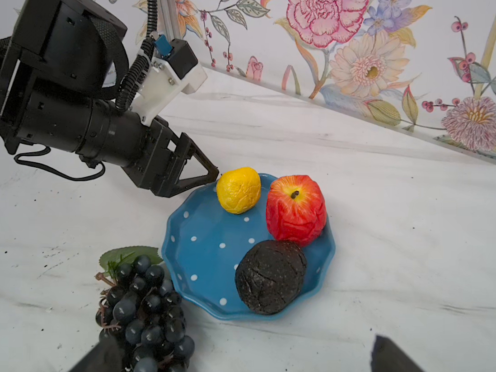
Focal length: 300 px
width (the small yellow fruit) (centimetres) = 5.4
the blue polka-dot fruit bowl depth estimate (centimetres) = 37.2
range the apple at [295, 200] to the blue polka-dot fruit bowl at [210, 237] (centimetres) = 11.8
